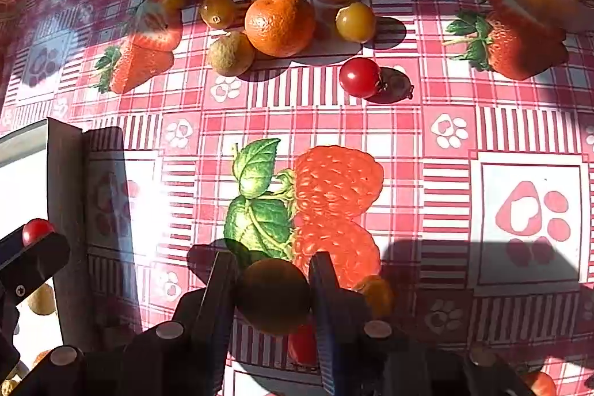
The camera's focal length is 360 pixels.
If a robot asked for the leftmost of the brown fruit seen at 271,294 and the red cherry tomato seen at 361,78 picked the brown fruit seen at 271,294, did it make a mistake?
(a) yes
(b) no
b
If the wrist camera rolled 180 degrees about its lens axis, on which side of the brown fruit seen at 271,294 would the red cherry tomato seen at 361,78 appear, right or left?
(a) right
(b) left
b
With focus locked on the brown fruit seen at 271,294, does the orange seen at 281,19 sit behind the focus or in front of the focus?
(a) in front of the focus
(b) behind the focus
b
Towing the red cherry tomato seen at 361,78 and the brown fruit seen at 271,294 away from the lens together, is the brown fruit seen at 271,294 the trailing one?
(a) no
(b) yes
b
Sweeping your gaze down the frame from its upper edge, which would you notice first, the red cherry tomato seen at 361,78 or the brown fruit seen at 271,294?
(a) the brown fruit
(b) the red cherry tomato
b
